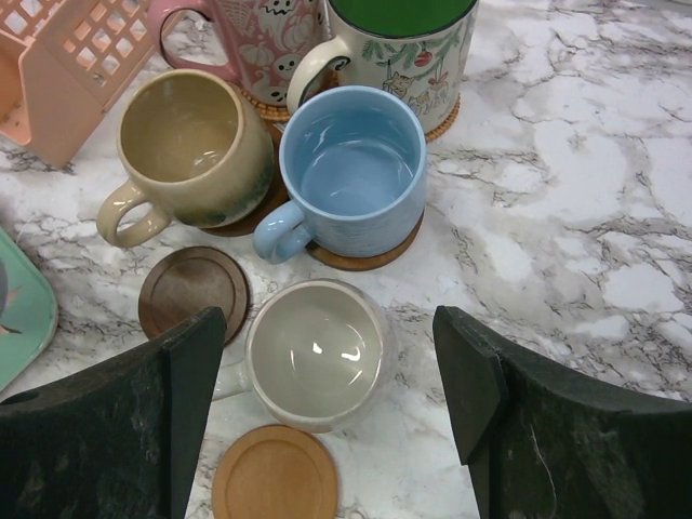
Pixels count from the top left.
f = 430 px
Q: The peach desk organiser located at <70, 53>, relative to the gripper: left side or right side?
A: left
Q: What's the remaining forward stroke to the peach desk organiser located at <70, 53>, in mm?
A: 263 millimeters
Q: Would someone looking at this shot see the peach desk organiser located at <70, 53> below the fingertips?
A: no
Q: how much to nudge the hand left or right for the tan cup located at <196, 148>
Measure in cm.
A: left 11.2 centimeters
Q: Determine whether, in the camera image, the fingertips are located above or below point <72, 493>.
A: above
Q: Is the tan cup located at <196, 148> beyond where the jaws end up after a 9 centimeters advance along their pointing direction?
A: yes
